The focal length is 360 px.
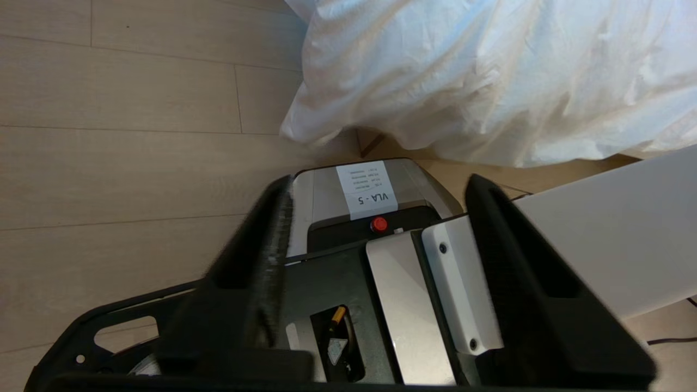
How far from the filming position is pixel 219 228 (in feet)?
2.46

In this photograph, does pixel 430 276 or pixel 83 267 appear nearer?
pixel 430 276

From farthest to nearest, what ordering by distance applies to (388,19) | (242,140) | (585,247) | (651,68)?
1. (242,140)
2. (651,68)
3. (388,19)
4. (585,247)

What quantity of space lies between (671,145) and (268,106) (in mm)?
847

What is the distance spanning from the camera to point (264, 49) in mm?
918

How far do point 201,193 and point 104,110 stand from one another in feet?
0.83

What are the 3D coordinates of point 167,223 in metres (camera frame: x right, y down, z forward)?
(-0.366, 0.044, 0.711)

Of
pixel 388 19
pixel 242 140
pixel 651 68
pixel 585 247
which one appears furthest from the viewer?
pixel 242 140

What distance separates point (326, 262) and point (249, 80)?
2.363 feet

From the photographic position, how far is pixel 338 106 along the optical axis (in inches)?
20.05

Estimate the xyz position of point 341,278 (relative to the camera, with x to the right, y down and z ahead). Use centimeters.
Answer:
(-0.7, 6.2, 28.8)

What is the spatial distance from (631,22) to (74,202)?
1.00m

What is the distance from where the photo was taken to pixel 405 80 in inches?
18.31

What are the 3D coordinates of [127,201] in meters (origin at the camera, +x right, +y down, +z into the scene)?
(-0.436, 0.000, 0.691)

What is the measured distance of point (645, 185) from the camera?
0.23 metres

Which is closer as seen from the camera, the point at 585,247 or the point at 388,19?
the point at 585,247

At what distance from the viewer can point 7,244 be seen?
1.966 feet

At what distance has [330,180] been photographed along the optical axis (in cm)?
60.3

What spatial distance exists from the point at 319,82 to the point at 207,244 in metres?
0.43

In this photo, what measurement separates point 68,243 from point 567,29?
2.874ft

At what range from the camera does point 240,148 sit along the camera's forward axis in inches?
32.13

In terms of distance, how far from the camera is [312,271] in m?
0.28

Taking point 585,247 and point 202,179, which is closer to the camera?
point 585,247
